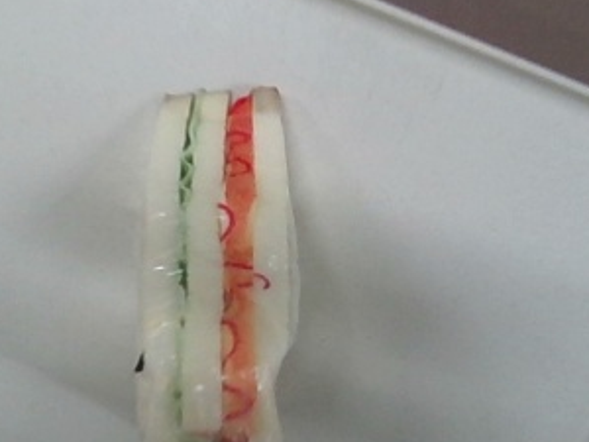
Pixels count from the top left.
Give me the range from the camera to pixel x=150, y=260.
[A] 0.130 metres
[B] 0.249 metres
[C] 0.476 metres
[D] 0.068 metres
B
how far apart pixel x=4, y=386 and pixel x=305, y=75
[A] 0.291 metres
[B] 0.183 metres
B
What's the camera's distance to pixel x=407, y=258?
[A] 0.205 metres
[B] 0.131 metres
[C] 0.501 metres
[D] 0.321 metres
D
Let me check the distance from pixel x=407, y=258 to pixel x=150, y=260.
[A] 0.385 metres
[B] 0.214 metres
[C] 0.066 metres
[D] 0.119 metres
D
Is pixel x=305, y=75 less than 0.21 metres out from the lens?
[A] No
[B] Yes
A
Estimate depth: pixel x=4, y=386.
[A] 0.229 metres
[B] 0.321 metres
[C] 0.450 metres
B
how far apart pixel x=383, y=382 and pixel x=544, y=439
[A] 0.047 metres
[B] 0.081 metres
B
